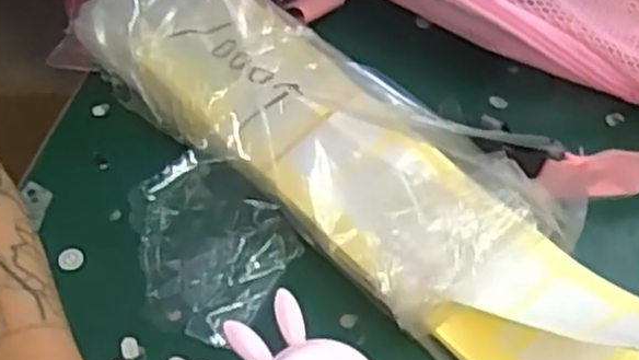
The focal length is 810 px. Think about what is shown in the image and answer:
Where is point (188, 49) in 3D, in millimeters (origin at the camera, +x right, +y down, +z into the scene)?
(-63, -63, 394)

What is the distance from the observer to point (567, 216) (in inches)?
14.17

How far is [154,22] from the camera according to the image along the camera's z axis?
0.389 m

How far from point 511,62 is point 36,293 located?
0.266 metres

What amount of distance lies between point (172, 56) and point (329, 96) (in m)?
0.079

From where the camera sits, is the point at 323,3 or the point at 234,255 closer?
the point at 234,255

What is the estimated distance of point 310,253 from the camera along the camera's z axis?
367 mm

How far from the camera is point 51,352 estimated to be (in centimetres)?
28.3

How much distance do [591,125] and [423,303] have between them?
0.163 metres

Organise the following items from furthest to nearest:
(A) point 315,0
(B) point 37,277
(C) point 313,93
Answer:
(A) point 315,0 → (C) point 313,93 → (B) point 37,277

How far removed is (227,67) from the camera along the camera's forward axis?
1.275ft

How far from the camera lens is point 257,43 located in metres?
0.390

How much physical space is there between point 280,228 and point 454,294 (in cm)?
8.9

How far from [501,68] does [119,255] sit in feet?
0.721

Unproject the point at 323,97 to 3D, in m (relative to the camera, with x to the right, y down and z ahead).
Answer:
(0.002, -0.039, 0.382)

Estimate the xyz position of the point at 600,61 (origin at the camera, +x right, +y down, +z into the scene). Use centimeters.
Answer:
(14.0, -5.9, 39.4)

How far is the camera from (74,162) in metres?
0.396

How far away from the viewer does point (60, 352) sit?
28.5 cm

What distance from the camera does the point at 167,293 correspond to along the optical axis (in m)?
0.337

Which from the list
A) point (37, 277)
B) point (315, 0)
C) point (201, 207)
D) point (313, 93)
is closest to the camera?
point (37, 277)

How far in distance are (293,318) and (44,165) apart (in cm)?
15.1

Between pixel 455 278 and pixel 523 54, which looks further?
pixel 523 54
